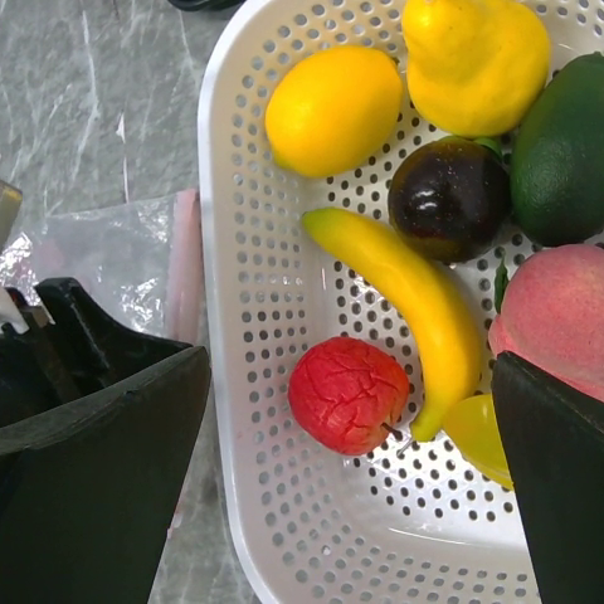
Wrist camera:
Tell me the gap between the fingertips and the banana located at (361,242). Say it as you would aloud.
Fifteen centimetres
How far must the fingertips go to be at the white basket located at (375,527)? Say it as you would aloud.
Twenty-one centimetres
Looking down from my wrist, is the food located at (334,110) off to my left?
Yes
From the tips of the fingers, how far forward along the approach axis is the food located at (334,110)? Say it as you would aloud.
Eighteen centimetres
